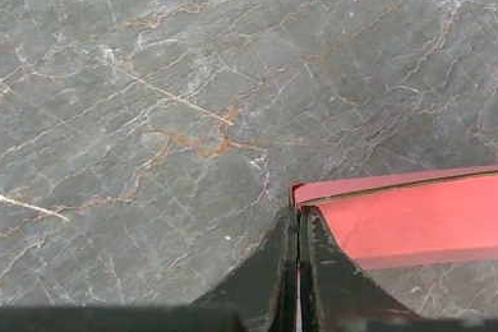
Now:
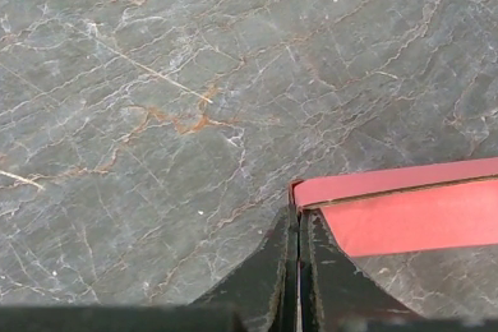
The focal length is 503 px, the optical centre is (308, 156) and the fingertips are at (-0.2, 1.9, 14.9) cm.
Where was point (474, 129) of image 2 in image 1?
out of view
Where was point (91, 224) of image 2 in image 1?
[118, 254]
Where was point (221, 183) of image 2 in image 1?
[247, 206]
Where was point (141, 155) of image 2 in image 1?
[164, 181]
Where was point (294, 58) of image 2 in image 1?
[313, 75]
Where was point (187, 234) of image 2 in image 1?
[215, 260]
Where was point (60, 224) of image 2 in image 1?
[87, 255]
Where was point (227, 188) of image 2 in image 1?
[253, 211]
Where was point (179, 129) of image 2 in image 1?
[201, 153]
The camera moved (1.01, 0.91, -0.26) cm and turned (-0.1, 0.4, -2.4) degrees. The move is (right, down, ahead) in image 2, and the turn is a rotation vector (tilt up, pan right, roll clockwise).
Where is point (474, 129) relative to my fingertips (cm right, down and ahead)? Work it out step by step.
In image 1: out of view, so can't triangulate
Depth ≈ 25.4 cm
Right of the camera = (x − centre x) × depth ÷ focal length = (474 − 308) × 25.4 ÷ 503 = 8.4 cm
Down from the camera = (y − centre y) × depth ÷ focal length = (129 − 156) × 25.4 ÷ 503 = -1.4 cm
From the fingertips = (right, down, depth) − fingertips = (8.4, -1.4, 25.4) − (-0.2, 1.9, 14.9) = (8.6, -3.3, 10.5) cm
Is that point where the fingertips would close? no
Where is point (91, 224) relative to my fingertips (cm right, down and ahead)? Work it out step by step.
In image 1: (118, 254)
Lens distortion: small
Corrected for the turn = (118, 254) rotated by (0.1, -0.4, 2.4) degrees = (110, 245)
Parallax in y = 245 − 224 = 21 px
Pixels from centre = 245 − 156 = 89 px
Depth = (focal length × move down − pixels from centre × move ahead) ÷ parallax = (503 × 0.91 − 89 × (-0.26)) ÷ 21 = (457.73 − (-23.14)) ÷ 21 = 480.87 ÷ 21 = 22.9 cm
Right of the camera = (x − centre x) × depth ÷ focal length = (91 − 308) × 22.9 ÷ 503 = -9.9 cm
Down from the camera = (y − centre y) × depth ÷ focal length = (224 − 156) × 22.9 ÷ 503 = 3.1 cm
From the fingertips = (right, down, depth) − fingertips = (-9.9, 3.1, 22.9) − (-0.2, 1.9, 14.9) = (-9.7, 1.2, 8.0) cm
Is that point where the fingertips would close? no
